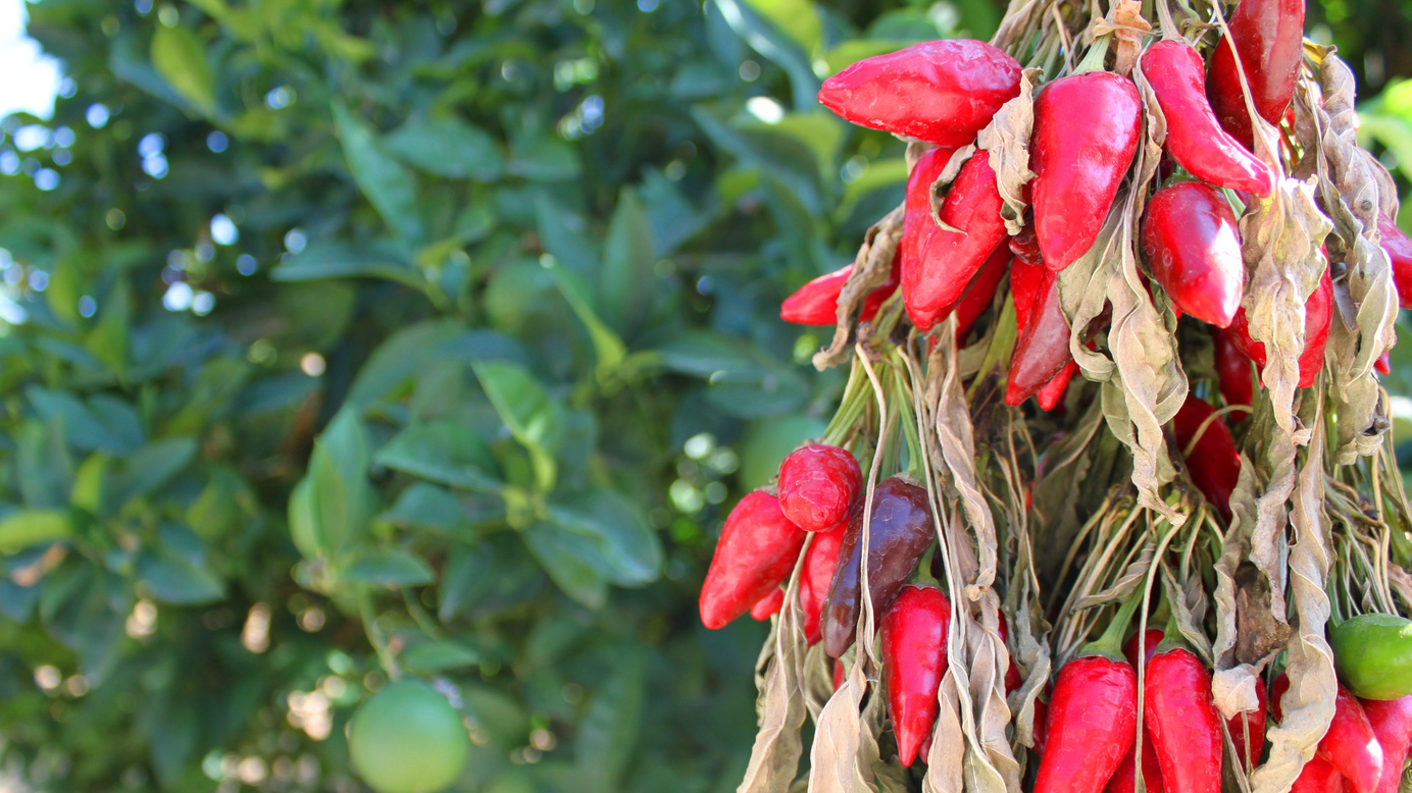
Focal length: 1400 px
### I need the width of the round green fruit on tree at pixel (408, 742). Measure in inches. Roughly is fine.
2 in.

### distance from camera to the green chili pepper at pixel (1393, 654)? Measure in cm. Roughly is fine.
30 cm.

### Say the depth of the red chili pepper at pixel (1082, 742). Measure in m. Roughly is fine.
0.31 m.

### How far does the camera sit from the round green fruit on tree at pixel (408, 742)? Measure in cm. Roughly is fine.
62 cm.

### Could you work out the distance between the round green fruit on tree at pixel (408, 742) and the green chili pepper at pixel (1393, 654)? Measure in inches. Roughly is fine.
17 in.

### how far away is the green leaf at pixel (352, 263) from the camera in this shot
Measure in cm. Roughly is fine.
68 cm.

